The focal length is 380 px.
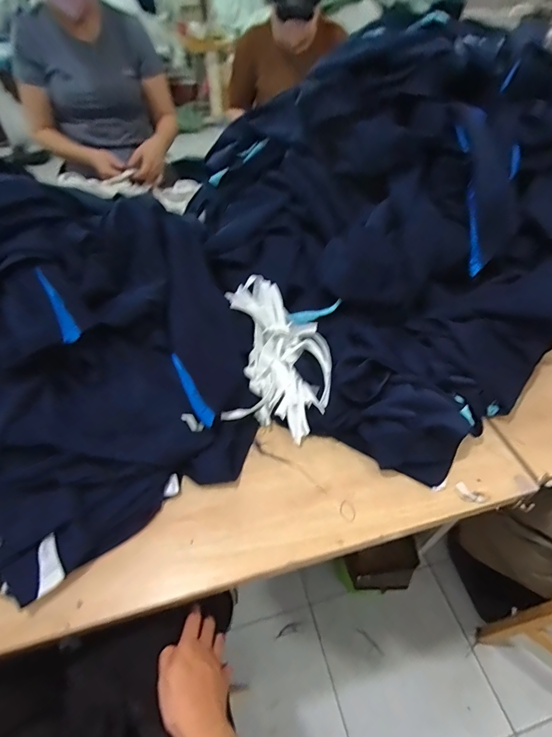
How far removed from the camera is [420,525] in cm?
51.2

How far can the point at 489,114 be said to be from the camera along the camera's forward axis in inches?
24.27

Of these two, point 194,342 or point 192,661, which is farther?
point 194,342

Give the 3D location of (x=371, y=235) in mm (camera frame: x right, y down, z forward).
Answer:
(145, -200, 572)

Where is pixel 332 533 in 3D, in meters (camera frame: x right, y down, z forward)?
(0.075, 0.219, 0.502)

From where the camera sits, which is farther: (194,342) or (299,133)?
(299,133)

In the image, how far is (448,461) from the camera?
0.555 m

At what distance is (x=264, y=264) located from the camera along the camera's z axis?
67.5cm

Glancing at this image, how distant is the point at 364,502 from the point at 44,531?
41.8cm

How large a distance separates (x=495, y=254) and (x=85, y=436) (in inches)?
28.44

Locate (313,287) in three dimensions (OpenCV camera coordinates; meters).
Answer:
(0.065, -0.140, 0.656)

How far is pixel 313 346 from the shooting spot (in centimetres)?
63.1

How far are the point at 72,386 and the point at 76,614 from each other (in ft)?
0.891

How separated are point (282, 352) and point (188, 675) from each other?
0.442 metres

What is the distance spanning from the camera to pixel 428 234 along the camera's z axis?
61.6 centimetres

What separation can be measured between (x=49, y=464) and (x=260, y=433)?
29.6 cm

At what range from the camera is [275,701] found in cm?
97.3

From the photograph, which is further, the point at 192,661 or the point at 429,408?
the point at 429,408

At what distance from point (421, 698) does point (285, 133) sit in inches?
53.33

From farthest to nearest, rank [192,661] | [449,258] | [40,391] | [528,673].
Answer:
[528,673] → [449,258] → [40,391] → [192,661]

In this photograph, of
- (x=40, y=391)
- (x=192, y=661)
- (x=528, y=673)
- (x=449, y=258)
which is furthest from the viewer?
(x=528, y=673)

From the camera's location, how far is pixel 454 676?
3.305ft

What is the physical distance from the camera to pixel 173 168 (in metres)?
1.655
